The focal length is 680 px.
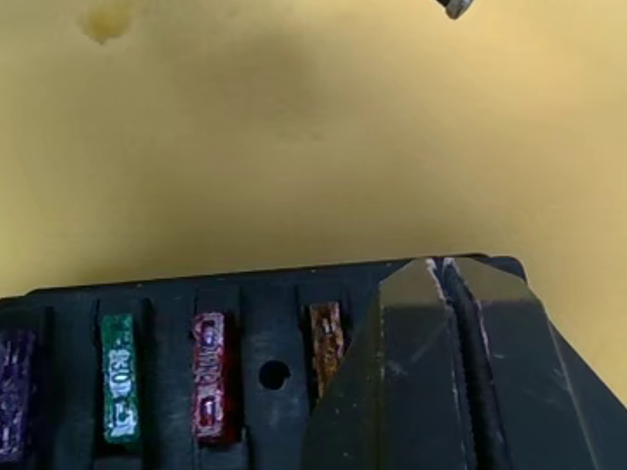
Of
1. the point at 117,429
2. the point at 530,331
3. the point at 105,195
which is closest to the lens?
the point at 530,331

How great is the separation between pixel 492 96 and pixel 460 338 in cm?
9.2

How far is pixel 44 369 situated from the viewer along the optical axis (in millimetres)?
116

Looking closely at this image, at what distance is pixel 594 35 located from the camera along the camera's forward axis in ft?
0.52

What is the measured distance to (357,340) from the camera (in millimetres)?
76

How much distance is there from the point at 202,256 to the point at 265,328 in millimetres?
24

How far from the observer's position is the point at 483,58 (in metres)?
0.15

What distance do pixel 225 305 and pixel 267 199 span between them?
2.9 centimetres

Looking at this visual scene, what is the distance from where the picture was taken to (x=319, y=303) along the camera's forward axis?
0.12m

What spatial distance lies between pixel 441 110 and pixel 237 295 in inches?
2.47

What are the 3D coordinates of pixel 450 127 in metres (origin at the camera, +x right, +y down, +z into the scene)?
(0.030, -0.024, 0.148)

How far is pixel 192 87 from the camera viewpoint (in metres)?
0.15

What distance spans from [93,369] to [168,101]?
63 millimetres

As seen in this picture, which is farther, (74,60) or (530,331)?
(74,60)

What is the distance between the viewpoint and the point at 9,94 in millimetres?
152

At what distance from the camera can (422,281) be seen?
3.46 inches

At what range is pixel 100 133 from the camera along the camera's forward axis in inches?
5.86

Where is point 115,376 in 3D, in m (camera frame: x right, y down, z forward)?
(-0.031, 0.023, 0.114)

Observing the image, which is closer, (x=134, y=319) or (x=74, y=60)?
(x=134, y=319)

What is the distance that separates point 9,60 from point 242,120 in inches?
2.10

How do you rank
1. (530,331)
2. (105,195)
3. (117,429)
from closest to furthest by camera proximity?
(530,331) → (117,429) → (105,195)

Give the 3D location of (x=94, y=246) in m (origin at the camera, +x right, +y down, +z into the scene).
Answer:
(-0.043, 0.002, 0.139)
